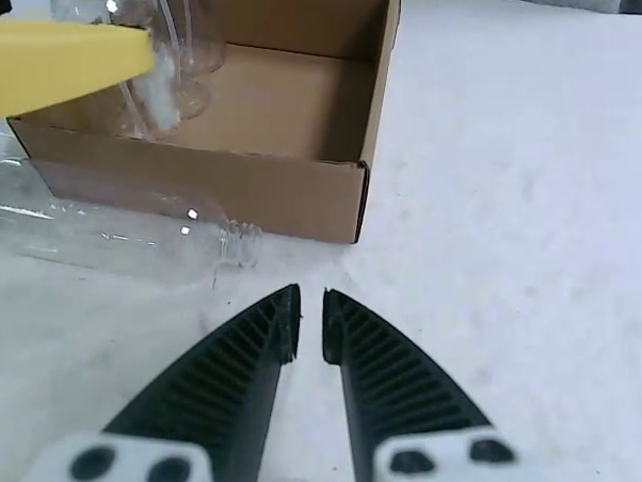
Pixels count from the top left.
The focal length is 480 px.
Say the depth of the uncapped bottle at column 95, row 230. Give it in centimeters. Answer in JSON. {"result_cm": 23.0}
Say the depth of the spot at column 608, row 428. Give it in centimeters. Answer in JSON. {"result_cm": 18.4}
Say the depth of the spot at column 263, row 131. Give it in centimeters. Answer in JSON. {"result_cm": 27.1}
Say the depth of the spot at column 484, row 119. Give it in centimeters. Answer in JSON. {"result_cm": 28.7}
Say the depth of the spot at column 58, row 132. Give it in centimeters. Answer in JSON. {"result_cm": 19.9}
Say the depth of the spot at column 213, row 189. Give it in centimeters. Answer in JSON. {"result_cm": 20.8}
